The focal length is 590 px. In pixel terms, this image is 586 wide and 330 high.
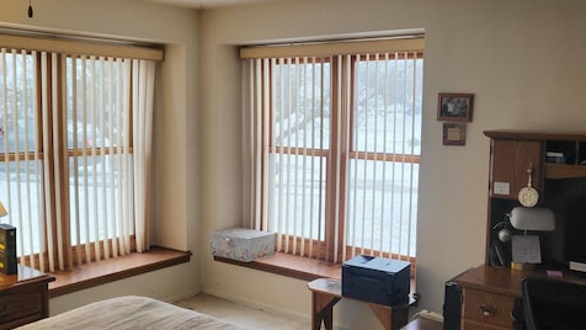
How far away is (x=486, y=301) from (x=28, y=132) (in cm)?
320

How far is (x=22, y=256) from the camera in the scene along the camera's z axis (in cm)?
421

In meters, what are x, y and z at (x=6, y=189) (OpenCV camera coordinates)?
(-1.95, 0.16, 4.07)

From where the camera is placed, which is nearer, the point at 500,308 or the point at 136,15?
the point at 500,308

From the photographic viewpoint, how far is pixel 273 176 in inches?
196

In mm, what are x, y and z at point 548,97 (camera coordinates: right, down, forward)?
(1456, -382, 3366)

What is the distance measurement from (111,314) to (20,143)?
1.85 meters

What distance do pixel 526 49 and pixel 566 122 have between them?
1.58 ft

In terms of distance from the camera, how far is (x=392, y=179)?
169 inches

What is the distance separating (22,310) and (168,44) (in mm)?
2424

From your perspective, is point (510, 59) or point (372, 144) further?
point (372, 144)

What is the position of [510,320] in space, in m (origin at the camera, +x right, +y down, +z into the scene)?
(1.08, 0.77, 2.93)

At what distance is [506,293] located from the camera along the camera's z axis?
2.90 m

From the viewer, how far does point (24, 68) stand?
4.10 meters

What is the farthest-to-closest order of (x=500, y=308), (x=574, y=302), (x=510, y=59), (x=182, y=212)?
(x=182, y=212)
(x=510, y=59)
(x=500, y=308)
(x=574, y=302)

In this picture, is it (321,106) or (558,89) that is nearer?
(558,89)

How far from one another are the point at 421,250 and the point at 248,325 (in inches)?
56.5

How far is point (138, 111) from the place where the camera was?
15.9ft

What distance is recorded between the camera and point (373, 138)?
4.36 m

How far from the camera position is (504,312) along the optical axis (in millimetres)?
2938

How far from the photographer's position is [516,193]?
3.18 meters

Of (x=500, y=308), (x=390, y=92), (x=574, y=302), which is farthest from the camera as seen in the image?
(x=390, y=92)

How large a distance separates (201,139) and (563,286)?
332cm
